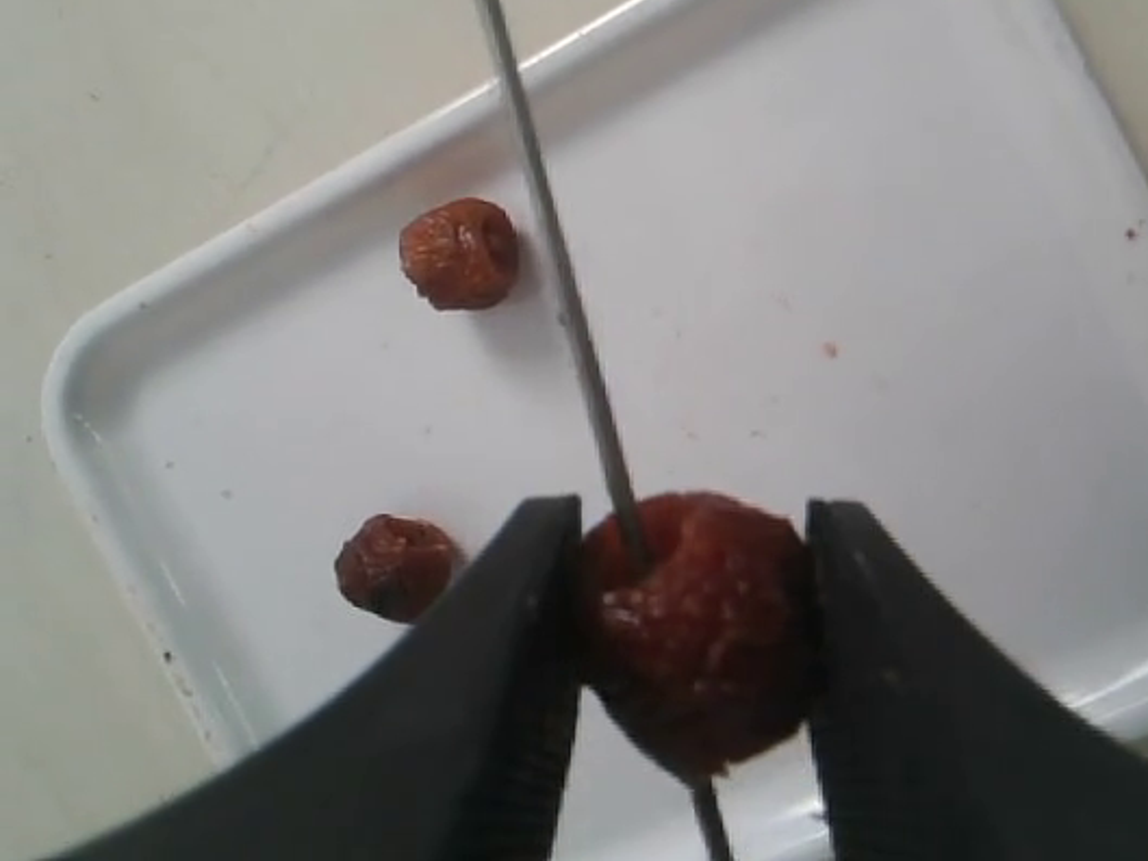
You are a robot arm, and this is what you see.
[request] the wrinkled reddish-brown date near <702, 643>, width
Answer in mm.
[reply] about 23 millimeters
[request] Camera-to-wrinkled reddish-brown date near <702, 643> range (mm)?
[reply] about 100 millimeters
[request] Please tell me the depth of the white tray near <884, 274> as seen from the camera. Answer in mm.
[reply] about 240 millimeters
